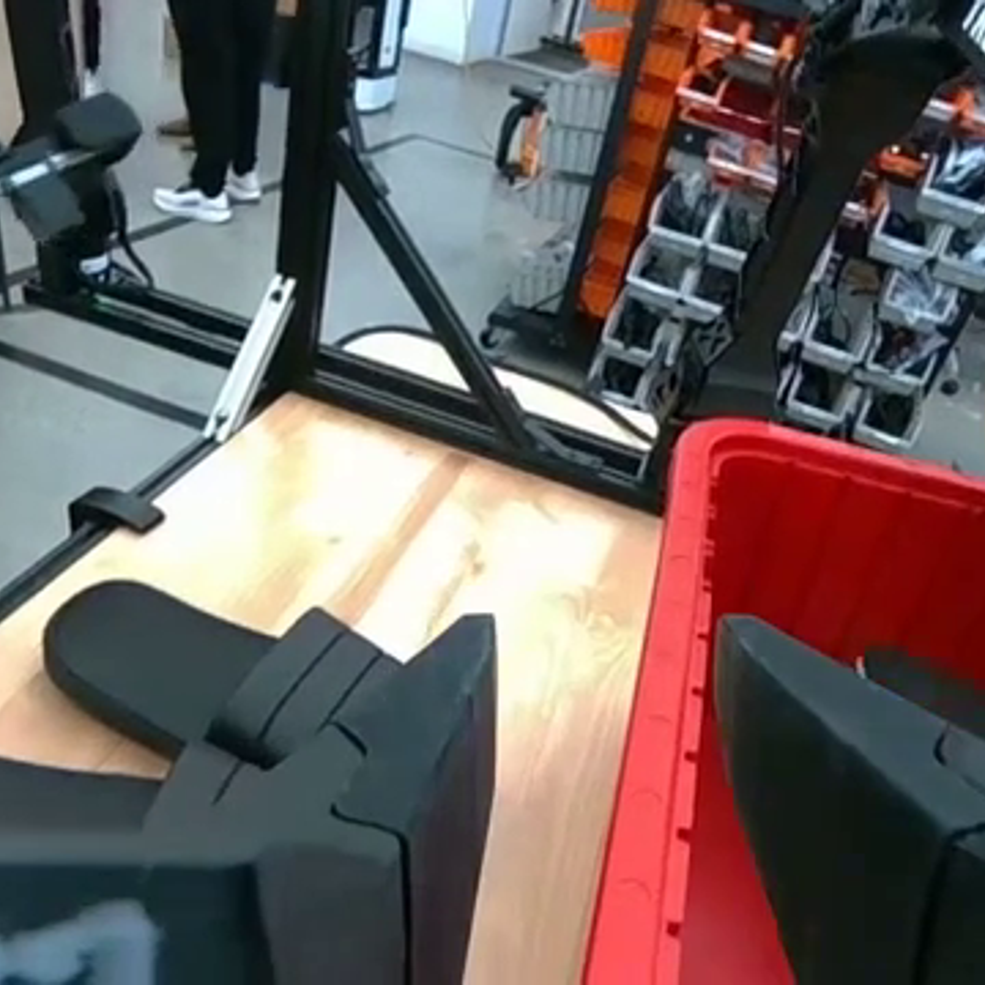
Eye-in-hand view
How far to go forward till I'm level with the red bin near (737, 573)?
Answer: 371 millimetres
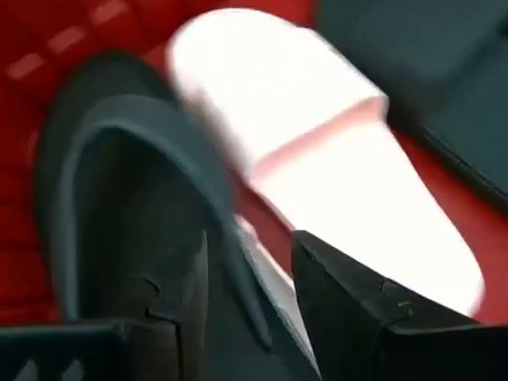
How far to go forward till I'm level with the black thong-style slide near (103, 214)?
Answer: 74 millimetres
